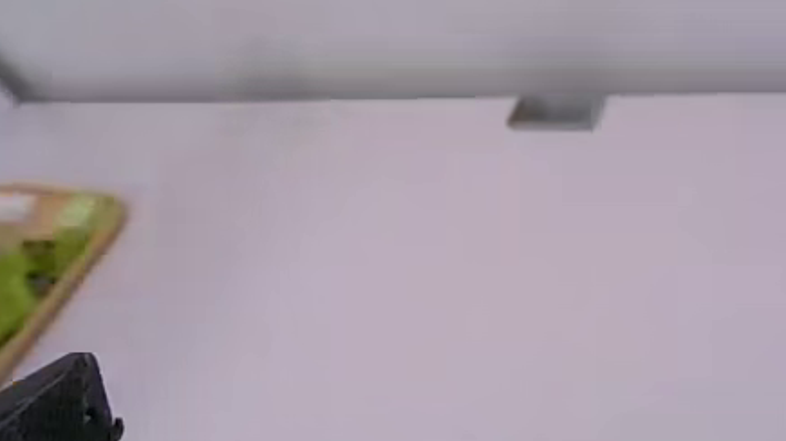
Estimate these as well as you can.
[request] How far to go forward till I'm level with the grey fitting at pixel (555, 112) in millimetres?
[reply] around 372mm
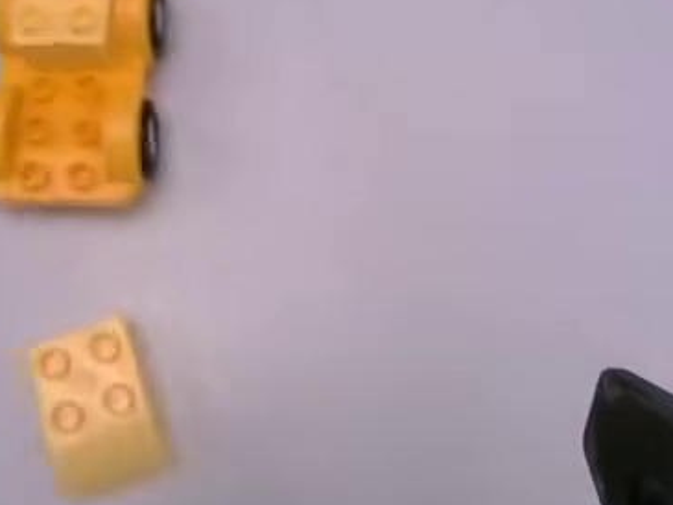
[request] How far to go forward till I'm level with the loose block at pixel (98, 415) in millimetres?
[reply] around 90mm
